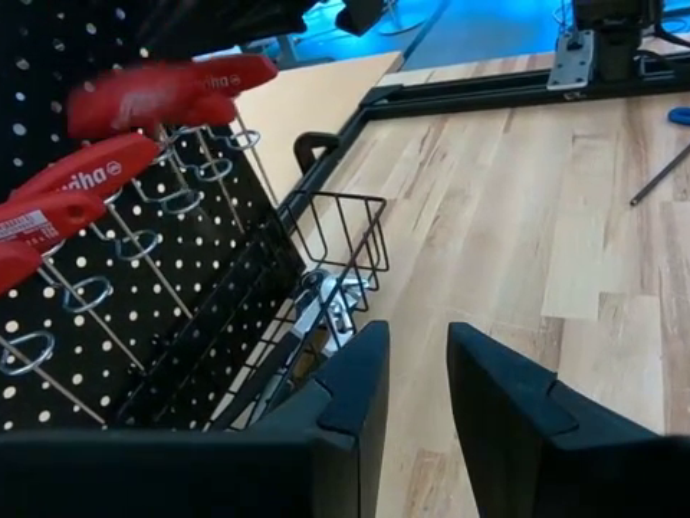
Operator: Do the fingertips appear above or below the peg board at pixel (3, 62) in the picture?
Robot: below
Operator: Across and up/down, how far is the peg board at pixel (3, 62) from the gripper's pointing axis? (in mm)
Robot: 212 millimeters left, 72 millimeters up
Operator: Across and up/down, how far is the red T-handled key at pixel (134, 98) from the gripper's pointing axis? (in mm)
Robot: 154 millimeters left, 54 millimeters up
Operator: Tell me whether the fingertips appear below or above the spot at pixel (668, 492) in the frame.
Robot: above
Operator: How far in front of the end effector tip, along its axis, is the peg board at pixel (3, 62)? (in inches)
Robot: 6.8 inches
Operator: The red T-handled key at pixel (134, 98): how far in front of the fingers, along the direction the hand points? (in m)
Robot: 0.191 meters
